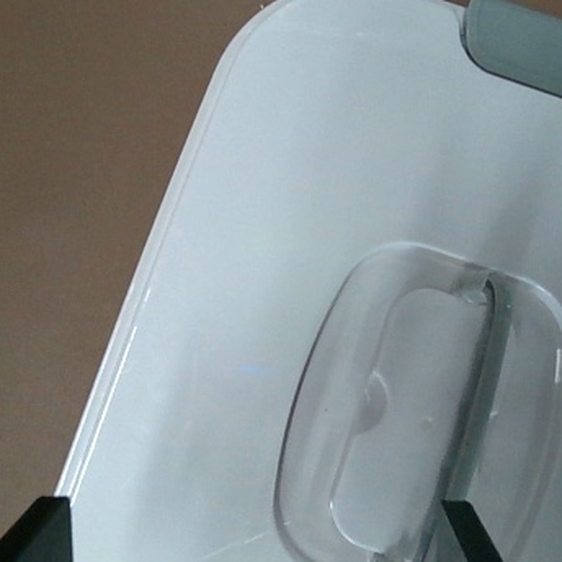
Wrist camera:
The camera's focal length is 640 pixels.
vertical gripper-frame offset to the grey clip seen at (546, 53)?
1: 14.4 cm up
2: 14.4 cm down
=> 1
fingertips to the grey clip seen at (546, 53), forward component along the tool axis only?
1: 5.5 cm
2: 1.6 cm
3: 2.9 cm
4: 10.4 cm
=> 4
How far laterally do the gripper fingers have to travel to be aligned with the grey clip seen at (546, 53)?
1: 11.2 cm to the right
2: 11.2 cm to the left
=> 1
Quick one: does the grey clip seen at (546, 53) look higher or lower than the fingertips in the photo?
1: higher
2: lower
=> 1
